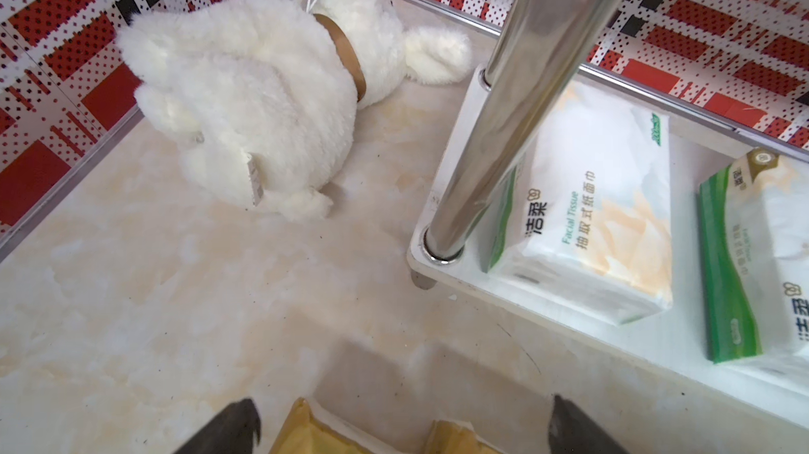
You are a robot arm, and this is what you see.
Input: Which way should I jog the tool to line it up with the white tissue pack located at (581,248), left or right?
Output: right
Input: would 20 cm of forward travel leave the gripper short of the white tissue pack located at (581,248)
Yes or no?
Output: no
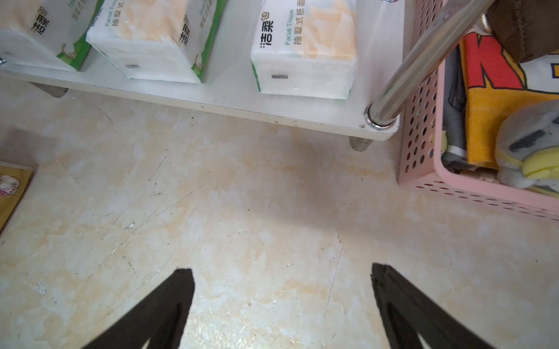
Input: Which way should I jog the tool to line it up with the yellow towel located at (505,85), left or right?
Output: right
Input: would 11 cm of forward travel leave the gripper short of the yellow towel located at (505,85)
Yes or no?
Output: yes
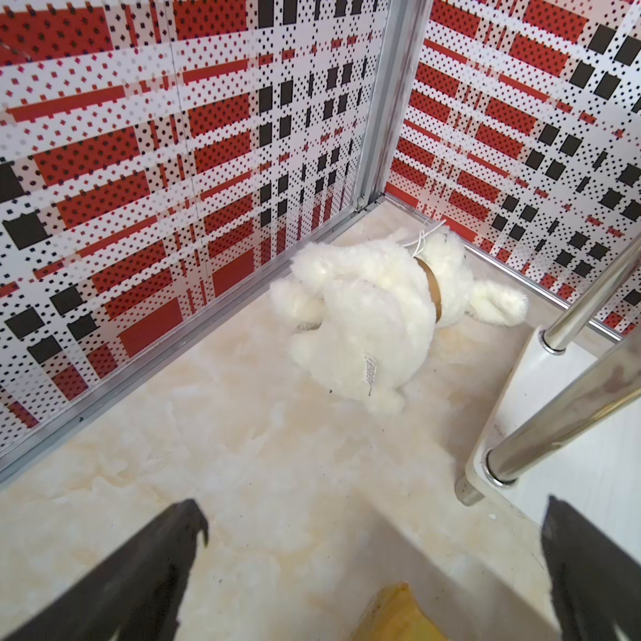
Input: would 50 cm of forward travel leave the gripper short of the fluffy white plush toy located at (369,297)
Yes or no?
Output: no
